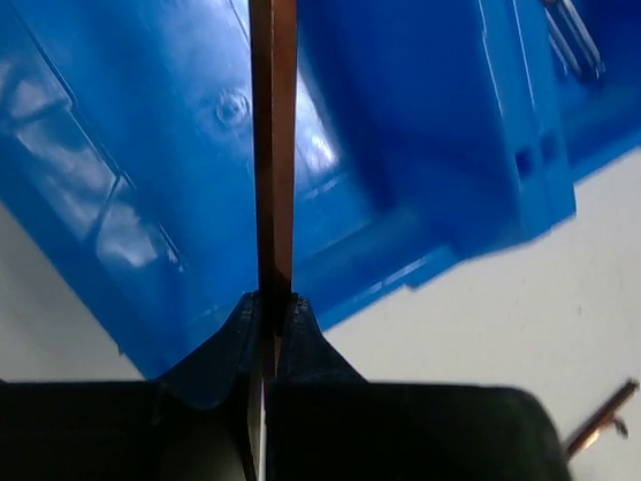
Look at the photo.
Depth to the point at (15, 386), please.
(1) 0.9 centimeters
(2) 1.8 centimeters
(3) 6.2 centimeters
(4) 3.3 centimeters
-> 4
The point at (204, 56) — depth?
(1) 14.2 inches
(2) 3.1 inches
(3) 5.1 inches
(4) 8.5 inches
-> 4
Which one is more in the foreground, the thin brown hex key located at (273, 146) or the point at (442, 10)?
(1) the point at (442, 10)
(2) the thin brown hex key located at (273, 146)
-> 2
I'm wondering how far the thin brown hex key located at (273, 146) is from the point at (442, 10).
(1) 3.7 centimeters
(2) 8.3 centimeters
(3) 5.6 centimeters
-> 2
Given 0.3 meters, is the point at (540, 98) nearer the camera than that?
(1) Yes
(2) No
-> 1
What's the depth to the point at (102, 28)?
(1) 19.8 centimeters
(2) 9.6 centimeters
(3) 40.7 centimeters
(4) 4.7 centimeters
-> 1
